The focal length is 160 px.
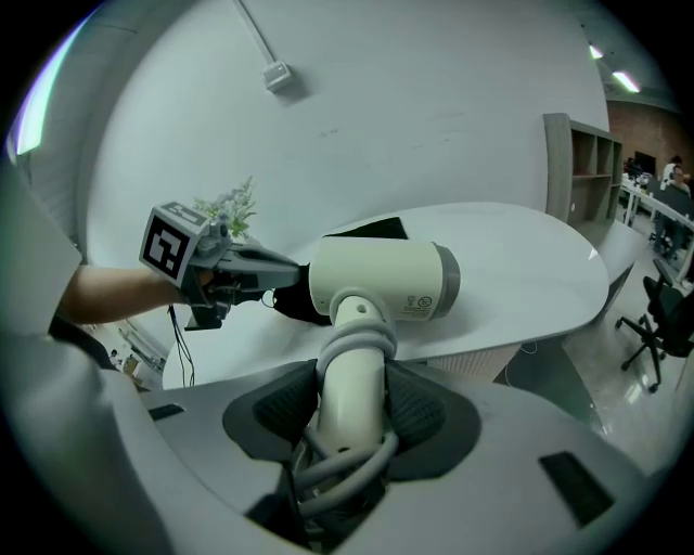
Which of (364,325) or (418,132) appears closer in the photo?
(364,325)

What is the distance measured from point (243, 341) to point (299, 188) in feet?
1.730

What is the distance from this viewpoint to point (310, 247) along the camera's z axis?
0.568 metres

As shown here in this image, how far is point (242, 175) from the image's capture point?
50.4 cm

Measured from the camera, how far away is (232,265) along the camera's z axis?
167 millimetres

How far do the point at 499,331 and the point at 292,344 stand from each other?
27.9cm

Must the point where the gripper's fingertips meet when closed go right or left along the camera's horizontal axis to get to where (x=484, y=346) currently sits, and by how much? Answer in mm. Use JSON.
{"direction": "right", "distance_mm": 139}

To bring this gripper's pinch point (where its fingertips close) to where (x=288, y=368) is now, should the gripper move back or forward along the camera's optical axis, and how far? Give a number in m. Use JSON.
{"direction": "back", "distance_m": 0.021}

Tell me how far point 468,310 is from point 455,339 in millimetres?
43

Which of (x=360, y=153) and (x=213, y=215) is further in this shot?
(x=360, y=153)

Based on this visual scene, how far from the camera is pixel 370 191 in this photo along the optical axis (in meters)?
0.546

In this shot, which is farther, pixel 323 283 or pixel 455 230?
pixel 455 230

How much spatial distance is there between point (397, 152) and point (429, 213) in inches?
9.96

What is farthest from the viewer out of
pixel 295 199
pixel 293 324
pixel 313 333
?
pixel 295 199

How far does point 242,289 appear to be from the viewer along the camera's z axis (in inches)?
7.03

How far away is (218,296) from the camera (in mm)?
174

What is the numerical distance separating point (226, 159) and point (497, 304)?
874 mm

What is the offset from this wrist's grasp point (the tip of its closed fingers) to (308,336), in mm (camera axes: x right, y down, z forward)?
(-59, 39, 142)

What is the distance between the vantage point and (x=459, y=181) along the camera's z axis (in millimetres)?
500

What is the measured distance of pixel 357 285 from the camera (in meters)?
0.118

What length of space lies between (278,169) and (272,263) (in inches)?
19.97

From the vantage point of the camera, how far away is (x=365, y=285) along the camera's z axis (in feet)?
0.389

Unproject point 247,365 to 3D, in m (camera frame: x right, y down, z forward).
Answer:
(-0.183, 0.156, 0.246)

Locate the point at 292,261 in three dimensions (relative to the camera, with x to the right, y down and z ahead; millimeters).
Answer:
(-85, -25, 234)

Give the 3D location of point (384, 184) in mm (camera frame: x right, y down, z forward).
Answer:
(122, -335, 531)

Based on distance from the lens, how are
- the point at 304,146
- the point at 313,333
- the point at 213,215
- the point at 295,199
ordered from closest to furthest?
the point at 313,333 → the point at 213,215 → the point at 304,146 → the point at 295,199

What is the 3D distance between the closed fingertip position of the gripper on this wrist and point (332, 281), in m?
0.053
